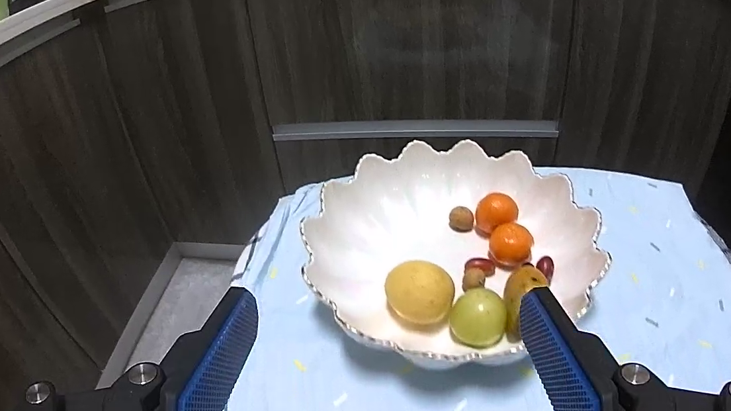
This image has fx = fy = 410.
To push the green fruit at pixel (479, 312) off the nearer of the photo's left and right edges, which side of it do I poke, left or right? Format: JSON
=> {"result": "left"}
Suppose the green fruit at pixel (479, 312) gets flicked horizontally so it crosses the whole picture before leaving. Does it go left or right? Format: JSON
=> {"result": "left"}
